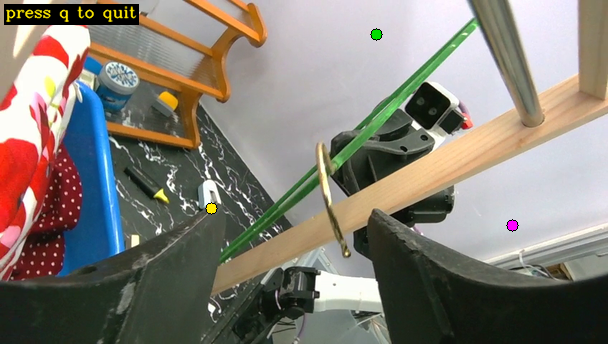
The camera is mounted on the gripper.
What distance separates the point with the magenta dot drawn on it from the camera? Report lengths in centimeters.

Roughly 68.7 cm

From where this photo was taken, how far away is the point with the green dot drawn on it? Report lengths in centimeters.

Roughly 65.5 cm

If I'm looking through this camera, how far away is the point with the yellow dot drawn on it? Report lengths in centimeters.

Roughly 13.7 cm

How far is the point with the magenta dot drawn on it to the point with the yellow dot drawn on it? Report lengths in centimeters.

Roughly 76.2 cm

